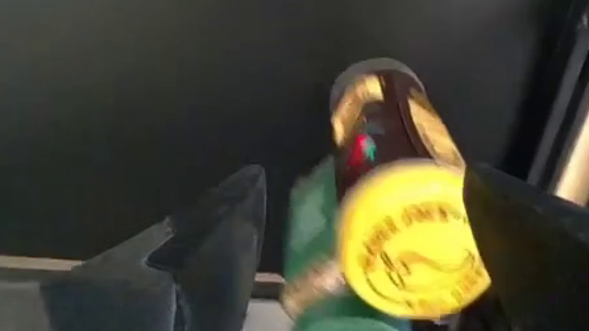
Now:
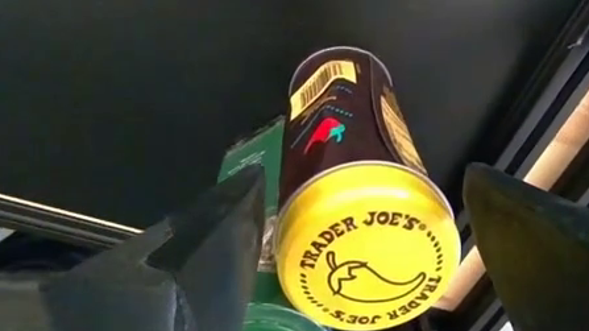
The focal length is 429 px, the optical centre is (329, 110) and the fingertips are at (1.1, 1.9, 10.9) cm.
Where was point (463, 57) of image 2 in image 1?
[480, 57]
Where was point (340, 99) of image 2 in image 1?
[371, 109]
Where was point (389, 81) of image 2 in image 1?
[418, 84]
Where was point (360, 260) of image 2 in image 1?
[413, 259]
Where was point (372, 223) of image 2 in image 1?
[414, 219]
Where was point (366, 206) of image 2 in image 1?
[406, 203]
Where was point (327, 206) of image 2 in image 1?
[373, 208]
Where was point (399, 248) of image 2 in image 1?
[444, 240]
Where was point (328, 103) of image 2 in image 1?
[362, 114]
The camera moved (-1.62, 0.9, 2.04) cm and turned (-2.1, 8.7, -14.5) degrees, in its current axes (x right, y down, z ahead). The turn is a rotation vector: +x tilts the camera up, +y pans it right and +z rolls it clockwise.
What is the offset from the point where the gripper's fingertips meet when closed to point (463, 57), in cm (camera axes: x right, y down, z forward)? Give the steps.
In image 1: (480, 57)
Lens distortion: small
Without the rotation = (480, 57) rotated by (2.1, -8.7, 14.5) degrees = (421, 74)
Disparity in x = 421 − 463 = -42 px
Pixels from centre = 421 − 329 = 92 px
Depth = (focal length × move right − pixels from centre × move ahead) ÷ disparity = (429 × (-1.62) − 92 × 2.04) ÷ (-42) = (-694.98 − 187.68) ÷ (-42) = -882.66 ÷ (-42) = 21.0 cm
Right of the camera = (x − centre x) × depth ÷ focal length = (463 − 329) × 21.0 ÷ 429 = 6.6 cm
Down from the camera = (y − centre y) × depth ÷ focal length = (57 − 110) × 21.0 ÷ 429 = -2.6 cm
From the fingertips = (right, down, depth) − fingertips = (6.6, -2.6, 21.0) − (1.1, 1.9, 10.9) = (5.5, -4.5, 10.1) cm
Would closing now pinch that exact spot? no
